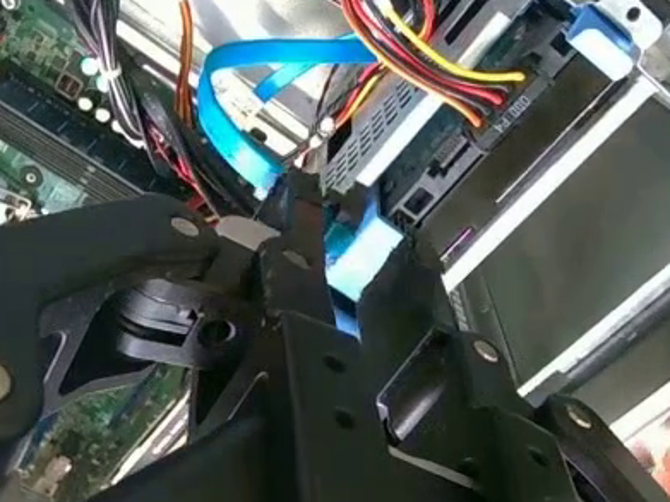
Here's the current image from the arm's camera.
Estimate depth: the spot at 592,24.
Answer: Approximately 165 mm
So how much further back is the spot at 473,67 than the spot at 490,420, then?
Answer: Approximately 88 mm
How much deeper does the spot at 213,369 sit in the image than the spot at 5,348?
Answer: Approximately 38 mm
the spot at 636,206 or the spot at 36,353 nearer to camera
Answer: The spot at 36,353
